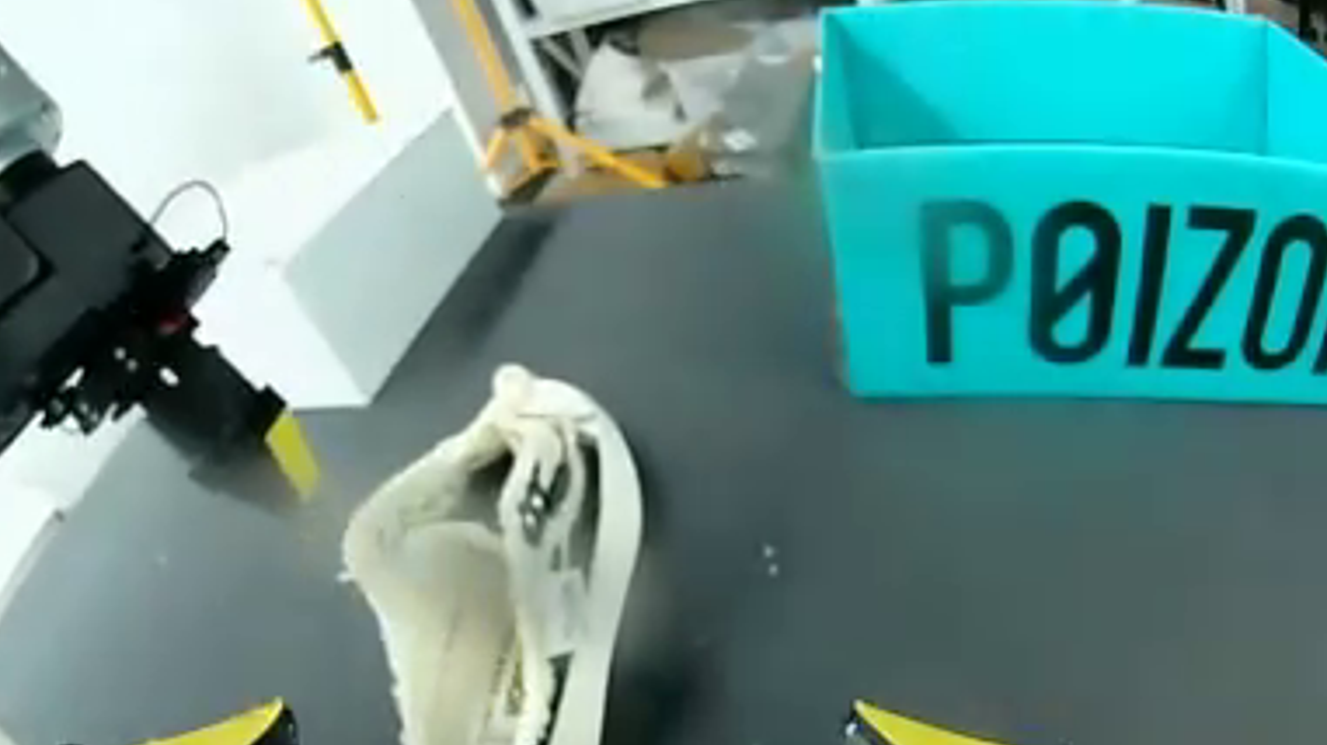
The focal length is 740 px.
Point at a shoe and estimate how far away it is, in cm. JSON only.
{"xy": [489, 558], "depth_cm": 33.8}
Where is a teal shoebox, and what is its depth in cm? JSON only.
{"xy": [1084, 196], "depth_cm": 26.4}
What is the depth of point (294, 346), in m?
0.56
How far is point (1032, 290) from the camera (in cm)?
31.3
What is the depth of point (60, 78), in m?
1.20
